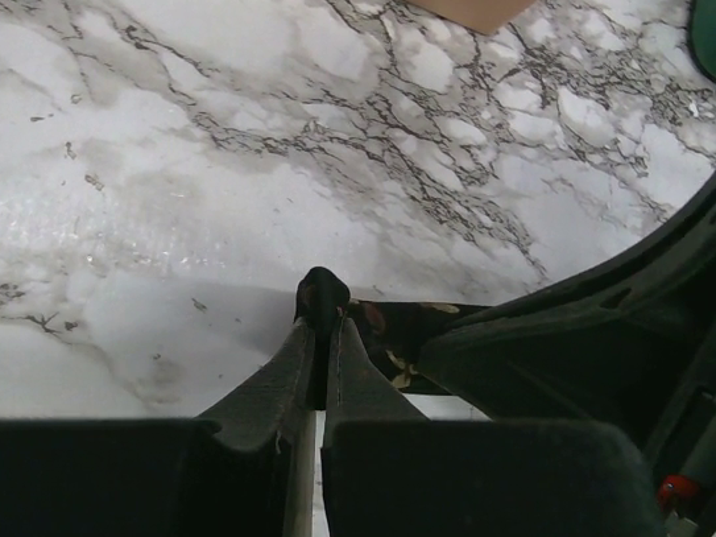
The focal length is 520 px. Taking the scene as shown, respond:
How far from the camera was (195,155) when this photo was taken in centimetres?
18.4

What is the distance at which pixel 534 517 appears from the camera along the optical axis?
3.1 centimetres

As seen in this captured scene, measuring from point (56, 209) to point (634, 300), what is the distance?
0.576ft

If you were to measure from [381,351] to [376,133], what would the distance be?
0.088 m

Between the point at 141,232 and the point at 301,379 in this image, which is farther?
the point at 141,232

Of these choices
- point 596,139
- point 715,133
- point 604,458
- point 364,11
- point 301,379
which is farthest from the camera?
point 715,133

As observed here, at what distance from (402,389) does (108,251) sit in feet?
0.398

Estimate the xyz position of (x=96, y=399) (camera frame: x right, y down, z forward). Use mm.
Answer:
(-86, 43, 168)

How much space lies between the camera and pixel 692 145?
11.44 inches

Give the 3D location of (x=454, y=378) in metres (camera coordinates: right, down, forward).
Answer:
(0.035, 0.040, 0.188)

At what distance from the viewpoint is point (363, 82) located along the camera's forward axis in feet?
0.695

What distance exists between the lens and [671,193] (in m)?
0.282

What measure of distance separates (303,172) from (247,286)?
49mm

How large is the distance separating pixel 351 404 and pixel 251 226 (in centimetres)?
11.8

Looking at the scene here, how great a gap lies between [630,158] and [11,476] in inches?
11.76

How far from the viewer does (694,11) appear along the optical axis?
296 mm

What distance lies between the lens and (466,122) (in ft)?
0.757

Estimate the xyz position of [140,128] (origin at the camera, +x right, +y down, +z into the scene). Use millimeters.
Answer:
(-76, -49, 177)

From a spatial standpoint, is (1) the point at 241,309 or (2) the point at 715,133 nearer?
(1) the point at 241,309

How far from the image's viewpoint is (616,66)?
27.0 cm

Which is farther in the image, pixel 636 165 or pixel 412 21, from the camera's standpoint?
pixel 636 165

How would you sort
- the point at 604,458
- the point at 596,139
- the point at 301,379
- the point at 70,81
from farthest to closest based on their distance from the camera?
the point at 596,139
the point at 70,81
the point at 301,379
the point at 604,458

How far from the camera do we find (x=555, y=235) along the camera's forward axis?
0.814ft
